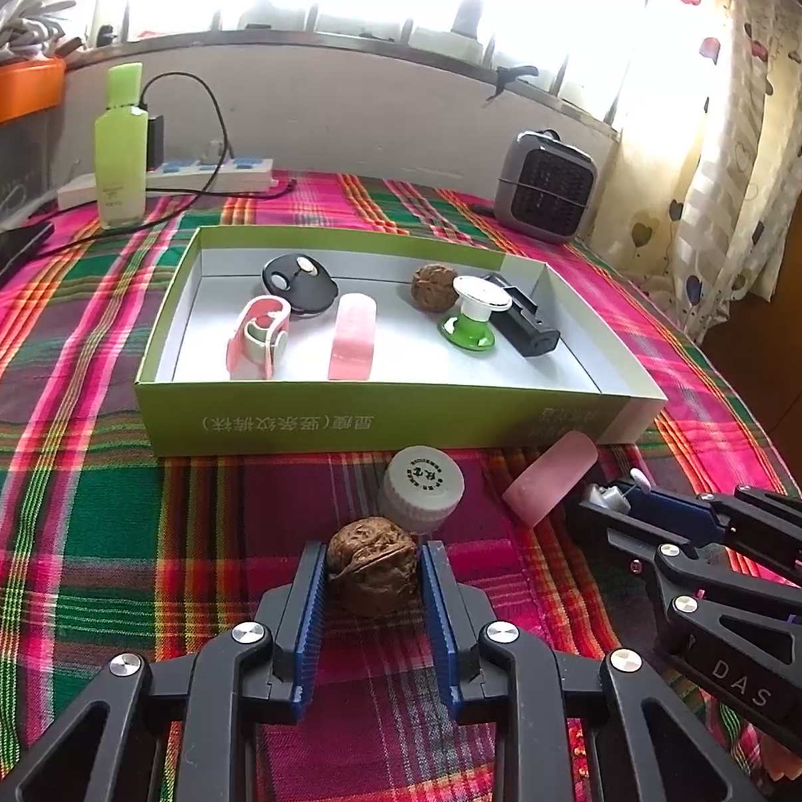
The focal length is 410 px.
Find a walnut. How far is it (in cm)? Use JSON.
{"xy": [371, 554], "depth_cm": 10.7}
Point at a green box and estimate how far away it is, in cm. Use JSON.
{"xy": [608, 397], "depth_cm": 16.1}
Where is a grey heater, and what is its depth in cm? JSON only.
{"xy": [545, 180], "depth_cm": 37.2}
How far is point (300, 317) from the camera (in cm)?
21.1
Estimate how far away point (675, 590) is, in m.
0.092
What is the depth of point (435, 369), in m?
0.203
